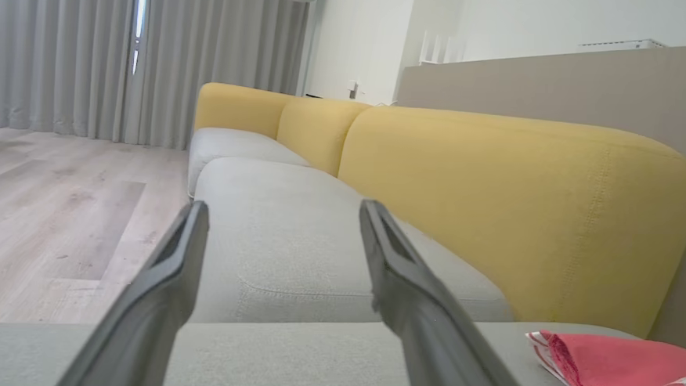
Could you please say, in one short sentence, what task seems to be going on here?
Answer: The gripper is open and empty over a sofa, perhaps about to pick up or tidy the red cloth.
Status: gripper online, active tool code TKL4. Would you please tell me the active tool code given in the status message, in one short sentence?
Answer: The active tool code is TKL4.
Which of the spot at pixel (157,174) or the spot at pixel (455,14) is the shorter distance from the camera?
Answer: spot at pixel (455,14)
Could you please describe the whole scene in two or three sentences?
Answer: A two-jawed gripper is held over a long sofa with grey seats and yellow backrests, and a folded red cloth with a striped edge lies in the near corner. Behind the sofa is a plain taupe partition with a few white items above it. Long grey curtains hang at the far end of the room, above a pale wood-look floor.
The garment @ (641,385) — depth? (Unit: cm) Digits only.
Answer: 39
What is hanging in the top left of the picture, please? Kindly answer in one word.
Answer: Curtains
What's the depth to the yellow backrest @ (508,196)? (Unit: cm) Digits only.
Answer: 87
How far is the spot at pixel (322,214) from where the picture was taken? (Unit: cm) Digits only.
Answer: 90
